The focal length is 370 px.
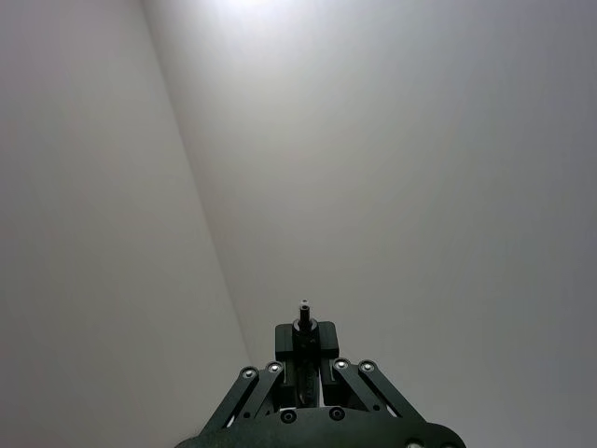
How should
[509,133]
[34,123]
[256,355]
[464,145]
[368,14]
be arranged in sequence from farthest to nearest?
[256,355], [34,123], [368,14], [464,145], [509,133]

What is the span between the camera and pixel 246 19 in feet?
2.108

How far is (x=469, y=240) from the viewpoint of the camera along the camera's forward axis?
0.464 meters

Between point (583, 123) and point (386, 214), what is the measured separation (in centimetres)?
25.9

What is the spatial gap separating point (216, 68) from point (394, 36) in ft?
1.357

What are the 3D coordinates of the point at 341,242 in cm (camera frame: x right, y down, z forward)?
(7.9, 3.1, 63.5)

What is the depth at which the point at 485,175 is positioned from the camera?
0.428 m

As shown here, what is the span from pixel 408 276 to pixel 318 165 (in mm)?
233

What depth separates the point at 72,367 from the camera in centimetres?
72.4

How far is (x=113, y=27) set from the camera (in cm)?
82.1

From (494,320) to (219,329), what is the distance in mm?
683

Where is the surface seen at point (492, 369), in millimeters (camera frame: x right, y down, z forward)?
(264, 194, 488)

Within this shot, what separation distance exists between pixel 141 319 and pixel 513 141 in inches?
30.94

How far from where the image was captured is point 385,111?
19.80 inches

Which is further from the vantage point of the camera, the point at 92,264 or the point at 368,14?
the point at 92,264

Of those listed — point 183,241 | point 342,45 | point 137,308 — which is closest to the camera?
point 342,45

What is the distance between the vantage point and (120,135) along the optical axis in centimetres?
81.8

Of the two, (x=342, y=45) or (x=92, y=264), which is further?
(x=92, y=264)

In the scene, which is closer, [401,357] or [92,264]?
[401,357]

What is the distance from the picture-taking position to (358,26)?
0.494 meters

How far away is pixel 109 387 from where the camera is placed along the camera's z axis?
769 mm

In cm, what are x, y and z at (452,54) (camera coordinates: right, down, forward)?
(17.9, -19.4, 41.6)

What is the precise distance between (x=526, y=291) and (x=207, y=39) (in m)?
0.716
